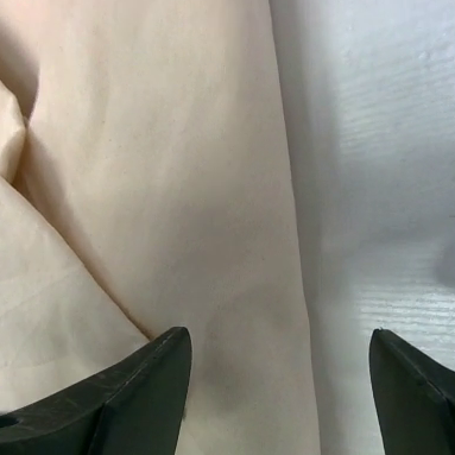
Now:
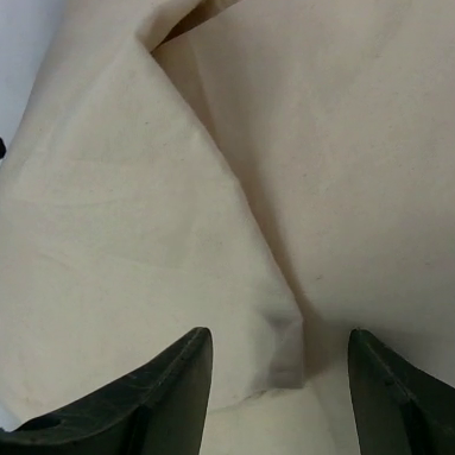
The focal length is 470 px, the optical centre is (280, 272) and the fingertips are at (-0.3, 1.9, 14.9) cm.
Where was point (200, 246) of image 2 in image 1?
[71, 328]
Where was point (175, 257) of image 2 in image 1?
[58, 346]
